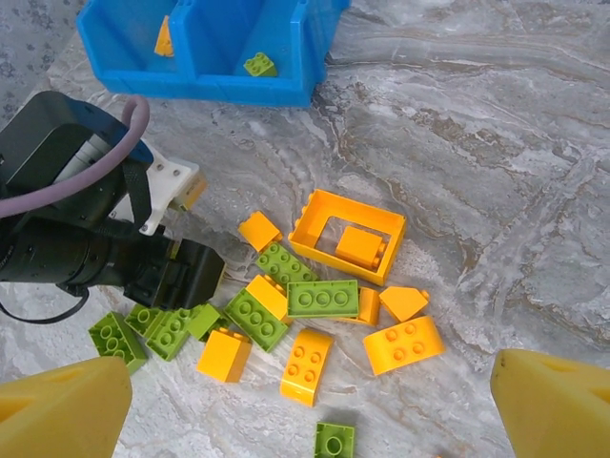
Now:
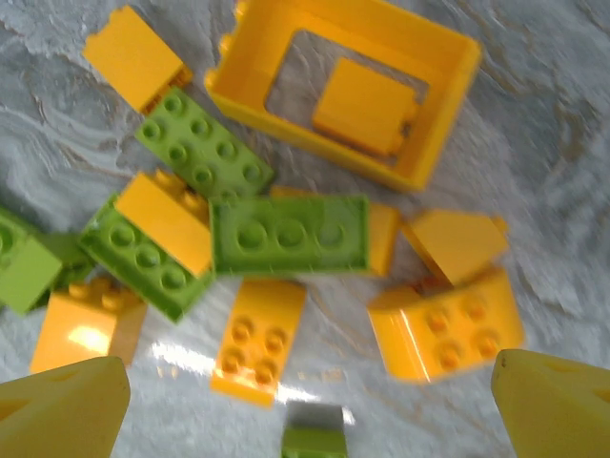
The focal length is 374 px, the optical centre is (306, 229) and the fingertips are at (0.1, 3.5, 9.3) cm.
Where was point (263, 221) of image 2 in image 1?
[310, 292]
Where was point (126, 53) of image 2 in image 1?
[255, 228]
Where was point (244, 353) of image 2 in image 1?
[299, 365]
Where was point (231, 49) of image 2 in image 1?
[299, 223]
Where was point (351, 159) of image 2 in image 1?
[351, 267]
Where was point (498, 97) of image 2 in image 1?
[428, 239]
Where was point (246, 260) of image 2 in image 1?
[302, 311]
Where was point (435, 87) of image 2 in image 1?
[392, 236]
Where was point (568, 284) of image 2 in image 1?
[482, 335]
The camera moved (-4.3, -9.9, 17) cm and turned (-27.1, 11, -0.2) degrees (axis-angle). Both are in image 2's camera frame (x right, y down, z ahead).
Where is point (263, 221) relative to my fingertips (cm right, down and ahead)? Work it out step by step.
Same point in image 1: (310, 292)
Lens distortion: small
Corrected for the turn = (310, 292) rotated by (27.1, -11, 0.2) degrees = (235, 110)
Disparity in y = 110 - 221 = -111 px
Pixels from centre = 110 - 229 = -119 px
Depth = (focal length · move down - pixels from centre · move ahead) / disparity = (374 · (-9.9) - (-119) · 17) / (-111) = (-3702.6 - (-2023)) / (-111) = -1679.6 / (-111) = 15.1 cm
Right of the camera = (x - centre x) · depth / focal length = (263 - 306) · 15.1 / 374 = -1.7 cm
Down from the camera = (y - centre y) · depth / focal length = (221 - 229) · 15.1 / 374 = -0.3 cm
From the fingertips = (right, down, depth) - fingertips = (-1.7, -0.3, 15.1) - (0.1, 3.5, 9.3) = (-1.8, -3.8, 5.8) cm
If I closed now, would that point be between the fingertips? no
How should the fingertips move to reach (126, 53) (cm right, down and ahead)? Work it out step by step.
Same point in image 1: (255, 228)
Lens distortion: too large to triangulate
Depth by eye ≈ 16.9 cm
Right of the camera ≈ -8.3 cm
Down from the camera ≈ -8.0 cm
From the fingertips = (right, down, depth) - fingertips = (-8.3, -8.0, 16.9) - (0.1, 3.5, 9.3) = (-8.4, -11.5, 7.6) cm
If I closed now, would that point be between the fingertips? no
